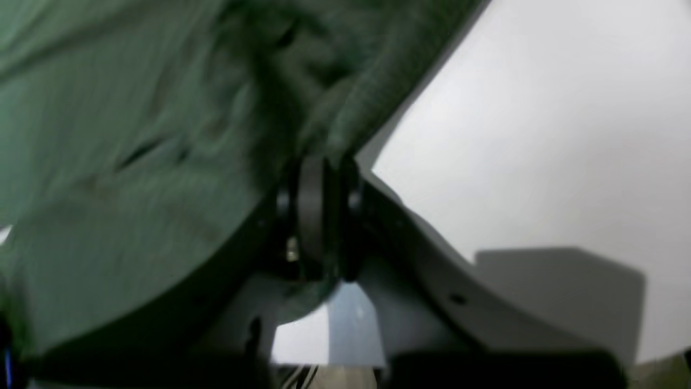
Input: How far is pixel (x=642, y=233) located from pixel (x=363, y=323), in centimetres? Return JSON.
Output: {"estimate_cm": 8.9}
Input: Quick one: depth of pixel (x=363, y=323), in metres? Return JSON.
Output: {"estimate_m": 0.110}
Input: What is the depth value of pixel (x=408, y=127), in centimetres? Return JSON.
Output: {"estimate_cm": 10.0}
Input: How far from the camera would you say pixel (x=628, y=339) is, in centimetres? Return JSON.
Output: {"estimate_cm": 8.1}
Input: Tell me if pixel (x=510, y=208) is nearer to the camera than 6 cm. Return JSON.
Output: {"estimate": false}
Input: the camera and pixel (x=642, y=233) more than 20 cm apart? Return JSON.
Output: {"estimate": false}
